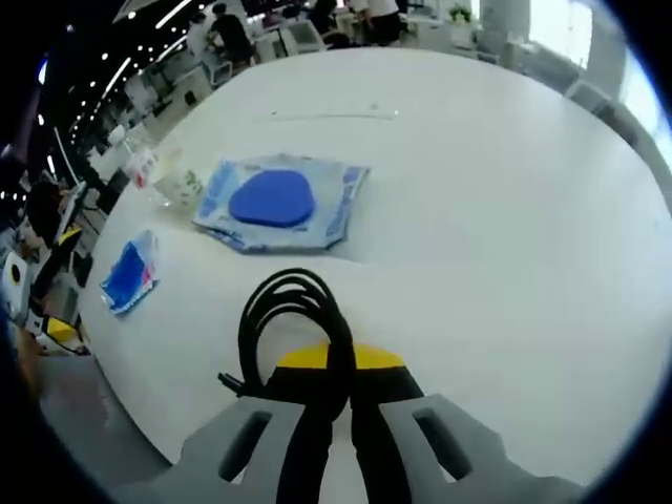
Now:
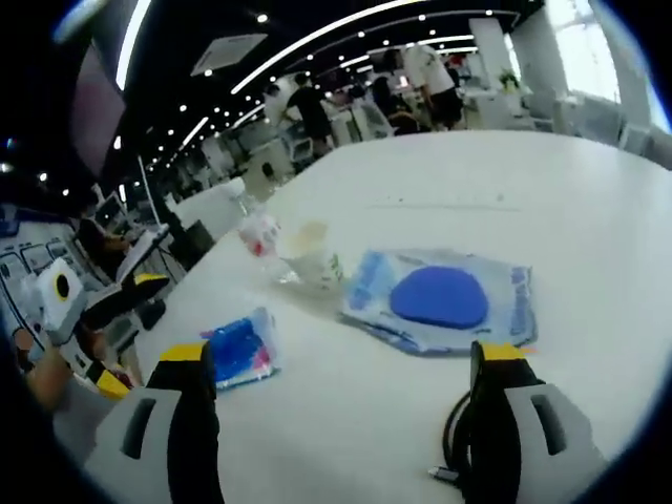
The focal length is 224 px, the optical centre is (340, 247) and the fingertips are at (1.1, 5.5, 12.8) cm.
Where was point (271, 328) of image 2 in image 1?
[153, 248]
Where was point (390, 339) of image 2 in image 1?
[223, 240]
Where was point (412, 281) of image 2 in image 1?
[248, 186]
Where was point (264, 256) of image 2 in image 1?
[145, 187]
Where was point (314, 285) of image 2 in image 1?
[179, 202]
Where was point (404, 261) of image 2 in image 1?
[250, 170]
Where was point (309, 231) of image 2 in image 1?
[172, 156]
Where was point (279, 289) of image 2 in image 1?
[162, 213]
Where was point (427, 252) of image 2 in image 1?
[271, 158]
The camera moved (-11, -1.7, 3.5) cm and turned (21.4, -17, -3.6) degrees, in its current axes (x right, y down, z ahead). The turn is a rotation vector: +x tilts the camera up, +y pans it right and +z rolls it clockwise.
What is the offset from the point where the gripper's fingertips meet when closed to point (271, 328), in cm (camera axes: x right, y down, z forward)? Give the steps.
Same point in image 1: (153, 248)
Lens distortion: too large to triangulate
Depth by eye ≈ 28.0 cm
Right of the camera ≈ -9.4 cm
Down from the camera ≈ 11.0 cm
From the fingertips = (right, down, depth) − fingertips = (-9.4, 11.0, 28.0) − (1.1, 5.5, 12.8) = (-10.5, 5.5, 15.2) cm
Between the fingers? no
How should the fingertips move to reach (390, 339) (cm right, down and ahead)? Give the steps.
Same point in image 1: (223, 240)
Lens distortion: too large to triangulate
Depth by eye ≈ 20.5 cm
Right of the camera ≈ 4.9 cm
Down from the camera ≈ 9.1 cm
From the fingertips = (right, down, depth) − fingertips = (4.9, 9.1, 20.5) − (1.1, 5.5, 12.8) = (3.8, 3.6, 7.7) cm
Between the fingers? no
